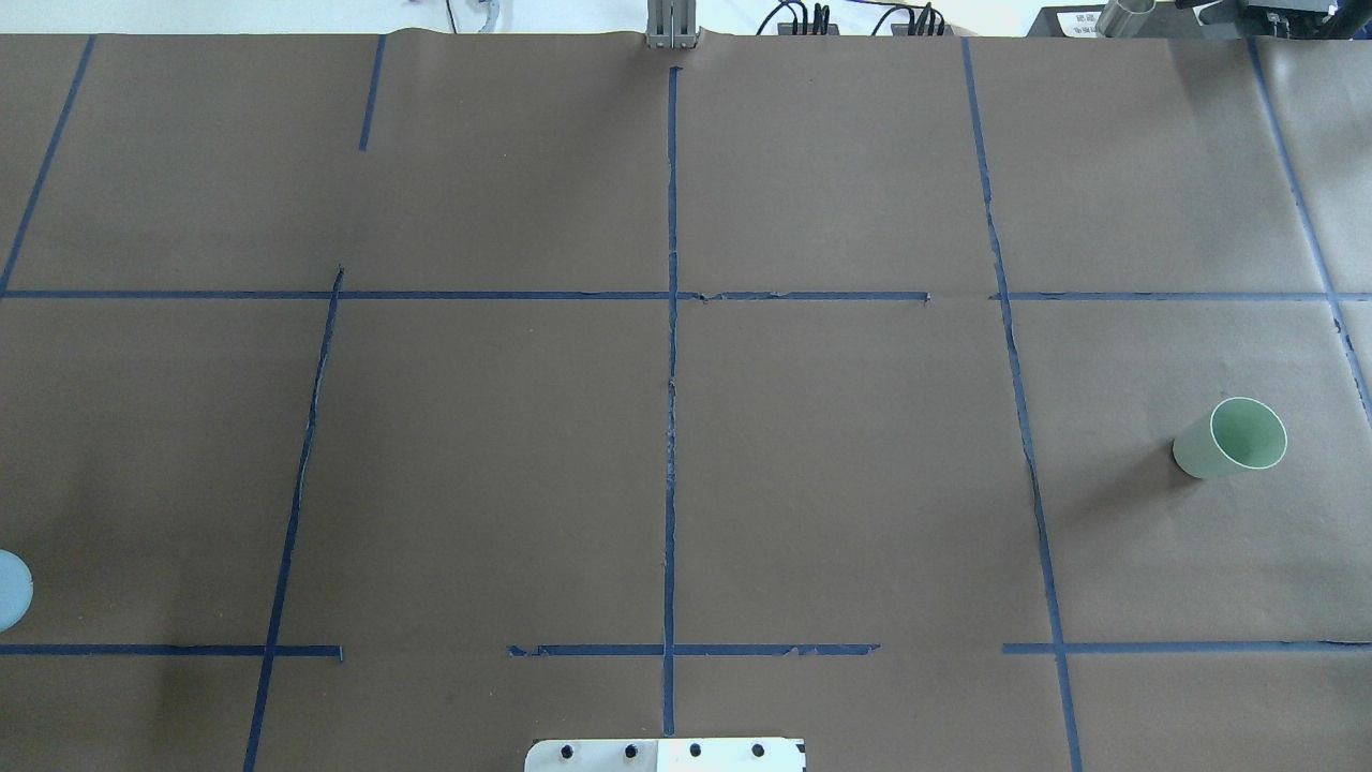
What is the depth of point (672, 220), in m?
0.93
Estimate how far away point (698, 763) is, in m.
0.71
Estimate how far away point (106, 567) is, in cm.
77.7
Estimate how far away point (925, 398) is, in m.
0.85
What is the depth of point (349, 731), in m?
0.73
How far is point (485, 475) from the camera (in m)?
0.82
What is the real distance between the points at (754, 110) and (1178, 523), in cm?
70.5
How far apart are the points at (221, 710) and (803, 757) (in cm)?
57.2
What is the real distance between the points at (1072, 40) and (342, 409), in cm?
107.7
